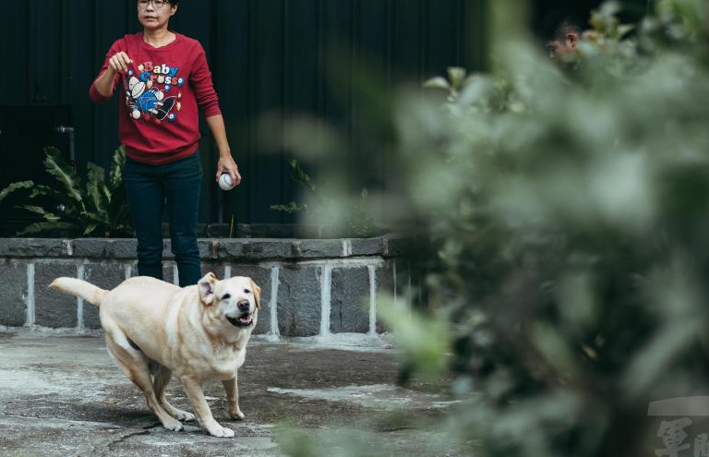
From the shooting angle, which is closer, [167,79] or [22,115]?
[167,79]

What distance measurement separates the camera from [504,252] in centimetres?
125

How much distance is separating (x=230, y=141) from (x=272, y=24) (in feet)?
2.93

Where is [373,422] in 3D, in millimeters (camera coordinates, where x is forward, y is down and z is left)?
(1556, 229, -22)

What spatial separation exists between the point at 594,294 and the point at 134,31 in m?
8.50

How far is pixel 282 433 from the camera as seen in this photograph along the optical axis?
133 cm

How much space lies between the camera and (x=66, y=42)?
30.8ft

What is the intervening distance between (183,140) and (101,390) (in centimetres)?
127

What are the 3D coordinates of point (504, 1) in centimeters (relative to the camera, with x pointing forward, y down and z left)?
(100, -17, -11)

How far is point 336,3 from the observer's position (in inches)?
367

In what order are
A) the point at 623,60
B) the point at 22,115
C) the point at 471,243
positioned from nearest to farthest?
1. the point at 471,243
2. the point at 623,60
3. the point at 22,115

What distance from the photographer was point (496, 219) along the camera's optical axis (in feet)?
3.90

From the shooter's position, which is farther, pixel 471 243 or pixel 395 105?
pixel 471 243

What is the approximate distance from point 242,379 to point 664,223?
5.79 m

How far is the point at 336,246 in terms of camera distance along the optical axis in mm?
7866

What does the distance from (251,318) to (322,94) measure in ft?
14.1

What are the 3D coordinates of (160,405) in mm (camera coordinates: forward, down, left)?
(5541, 749, 821)

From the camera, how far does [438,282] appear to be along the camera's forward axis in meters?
1.58

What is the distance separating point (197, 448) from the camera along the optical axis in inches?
199

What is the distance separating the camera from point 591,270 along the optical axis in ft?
3.52

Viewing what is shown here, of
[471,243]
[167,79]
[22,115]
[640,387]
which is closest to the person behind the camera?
[640,387]

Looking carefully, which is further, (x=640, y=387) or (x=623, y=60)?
(x=623, y=60)

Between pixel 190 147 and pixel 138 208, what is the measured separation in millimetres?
407
